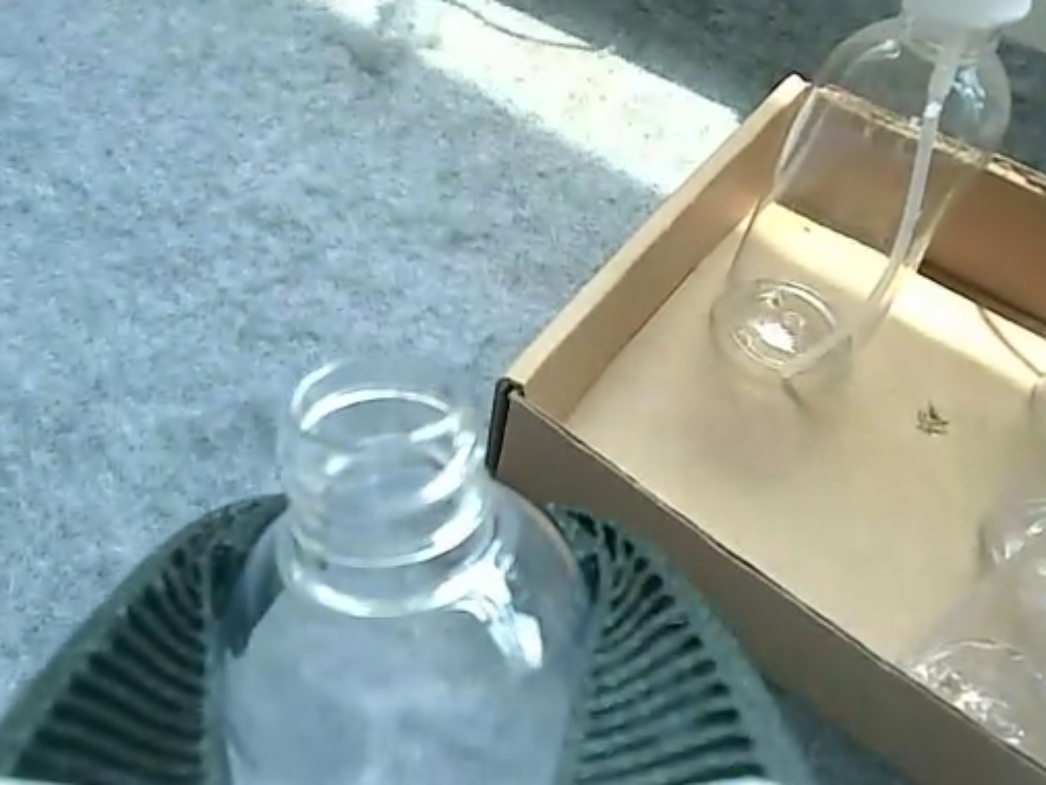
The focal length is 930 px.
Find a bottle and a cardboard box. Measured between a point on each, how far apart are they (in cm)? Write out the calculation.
Bottle: at (912, 90), depth: about 19.9 cm
Cardboard box: at (825, 514), depth: about 23.3 cm
Gap across the image: about 9.7 cm
Depth gap = 23.3 - 19.9 = 3.4 cm
Distance = sqrt(gap across the image^2 + depth gap^2) = sqrt(9.7^2 + 3.4^2) = 10.3 cm
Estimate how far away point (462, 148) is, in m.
0.315
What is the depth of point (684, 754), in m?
0.081
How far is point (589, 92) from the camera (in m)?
0.337
